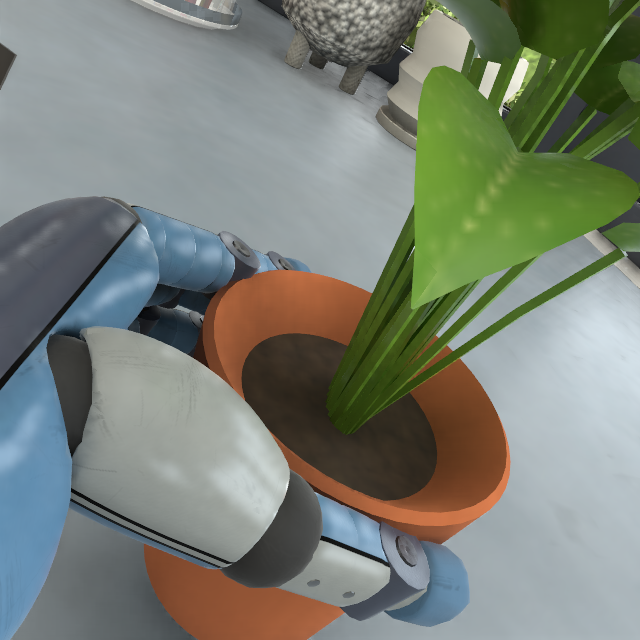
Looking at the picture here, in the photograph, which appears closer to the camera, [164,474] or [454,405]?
[164,474]

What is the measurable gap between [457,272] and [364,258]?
1.302 feet

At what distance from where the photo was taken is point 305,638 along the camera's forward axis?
0.162 m

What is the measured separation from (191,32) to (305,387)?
2.398 feet

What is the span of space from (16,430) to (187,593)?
10.2 centimetres

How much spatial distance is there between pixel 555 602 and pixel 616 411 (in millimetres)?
220

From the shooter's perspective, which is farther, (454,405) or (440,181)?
(454,405)

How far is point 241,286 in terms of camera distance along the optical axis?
15.0cm

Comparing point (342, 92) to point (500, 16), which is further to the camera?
point (342, 92)

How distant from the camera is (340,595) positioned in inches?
4.12

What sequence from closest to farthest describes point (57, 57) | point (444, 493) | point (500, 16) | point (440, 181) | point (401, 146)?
point (440, 181), point (500, 16), point (444, 493), point (57, 57), point (401, 146)

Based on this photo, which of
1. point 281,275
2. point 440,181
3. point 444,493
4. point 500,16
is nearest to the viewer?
point 440,181

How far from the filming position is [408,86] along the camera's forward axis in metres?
0.789

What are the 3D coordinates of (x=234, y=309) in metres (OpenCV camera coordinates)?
(-0.020, -0.002, 0.145)

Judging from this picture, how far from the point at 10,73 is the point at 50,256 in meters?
0.421

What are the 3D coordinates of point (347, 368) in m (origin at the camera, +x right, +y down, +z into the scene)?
(0.006, 0.011, 0.141)

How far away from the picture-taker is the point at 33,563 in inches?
2.61

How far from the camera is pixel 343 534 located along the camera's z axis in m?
0.101

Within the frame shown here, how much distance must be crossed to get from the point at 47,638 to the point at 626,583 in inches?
10.14

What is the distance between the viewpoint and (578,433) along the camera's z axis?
39.0 cm

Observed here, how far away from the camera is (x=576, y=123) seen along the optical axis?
0.408ft

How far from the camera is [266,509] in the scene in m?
0.088

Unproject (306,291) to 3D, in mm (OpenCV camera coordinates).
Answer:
(-4, -8, 168)
